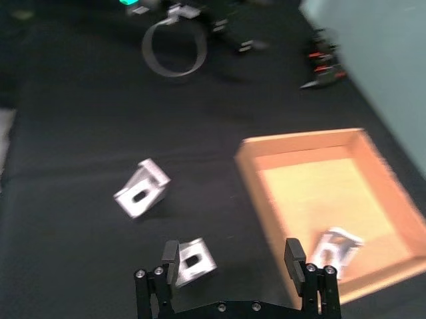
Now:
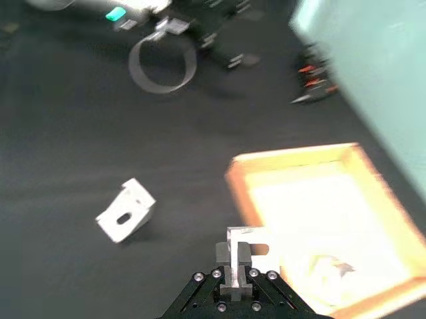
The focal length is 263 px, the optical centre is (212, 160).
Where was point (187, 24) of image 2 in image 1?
[198, 9]
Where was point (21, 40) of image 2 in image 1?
[38, 26]
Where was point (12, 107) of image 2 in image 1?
[33, 91]
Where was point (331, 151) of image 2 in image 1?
[338, 135]
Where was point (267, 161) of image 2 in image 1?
[276, 144]
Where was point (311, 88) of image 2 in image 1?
[320, 73]
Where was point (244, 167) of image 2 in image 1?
[254, 149]
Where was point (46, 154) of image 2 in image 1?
[67, 135]
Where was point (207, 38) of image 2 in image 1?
[218, 23]
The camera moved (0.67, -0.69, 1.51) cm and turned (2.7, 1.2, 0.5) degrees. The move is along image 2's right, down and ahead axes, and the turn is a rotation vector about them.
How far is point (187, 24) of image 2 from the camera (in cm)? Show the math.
Match in image 1: (198, 9)
Lens distortion: small
With the camera's turn undone = (198, 9) rotated by (-2.7, -1.2, -0.5) degrees = (192, 25)
Disparity in x = 192 - 187 = 5 px, too small to triangulate
Depth ≈ 32.2 cm
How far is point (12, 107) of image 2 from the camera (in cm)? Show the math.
Match in image 1: (33, 91)
Lens distortion: small
With the camera's turn undone = (33, 91) rotated by (-2.7, -1.2, -0.5) degrees = (26, 105)
Disparity in x = 26 - 12 = 14 px
Pixels from centre = 26 - 212 = -186 px
Depth = (focal length * move right - pixels from centre * move ahead) / disparity = (263 * 0.67 - (-186) * 1.51) / 14 = (176.21 - (-280.86)) / 14 = 457.07 / 14 = 32.6 cm
